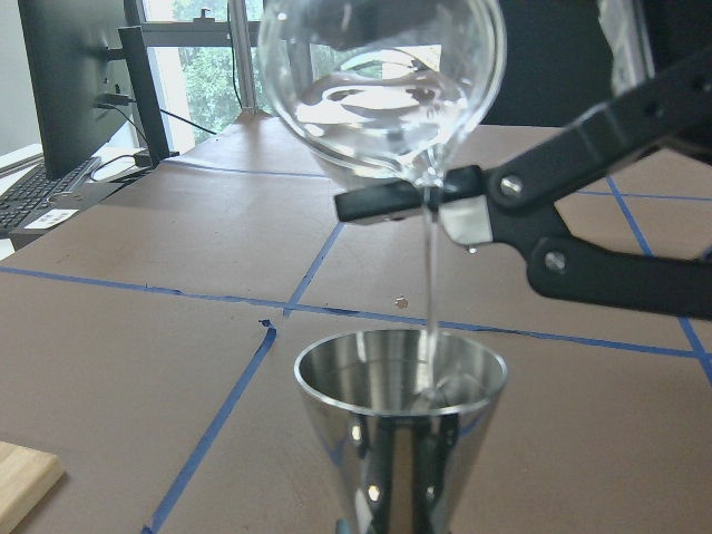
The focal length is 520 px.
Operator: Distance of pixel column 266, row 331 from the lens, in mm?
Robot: 521 mm
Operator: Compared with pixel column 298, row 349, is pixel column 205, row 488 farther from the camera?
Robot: no
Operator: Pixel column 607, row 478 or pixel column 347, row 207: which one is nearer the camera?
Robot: pixel column 347, row 207
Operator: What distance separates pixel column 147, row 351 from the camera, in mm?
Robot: 496 mm
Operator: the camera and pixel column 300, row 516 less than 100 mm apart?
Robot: no
